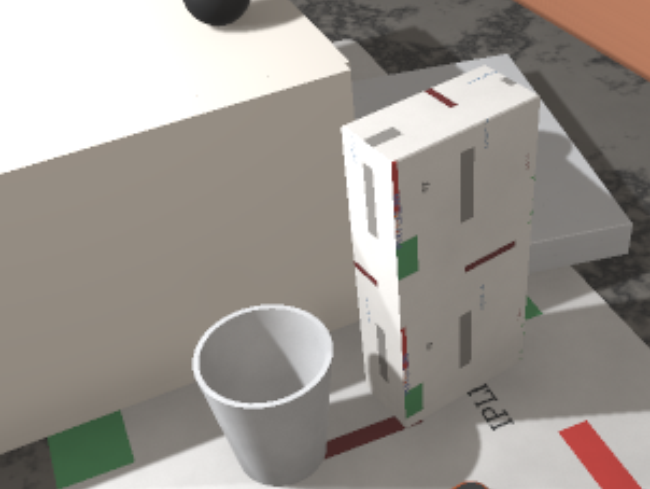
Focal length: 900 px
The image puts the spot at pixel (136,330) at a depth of fifty-one centimetres.
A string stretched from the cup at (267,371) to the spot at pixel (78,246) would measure twelve centimetres.
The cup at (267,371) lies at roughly fifty centimetres from the camera.
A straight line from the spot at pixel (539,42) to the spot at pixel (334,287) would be forty centimetres long.
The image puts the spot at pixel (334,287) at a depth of fifty-five centimetres.
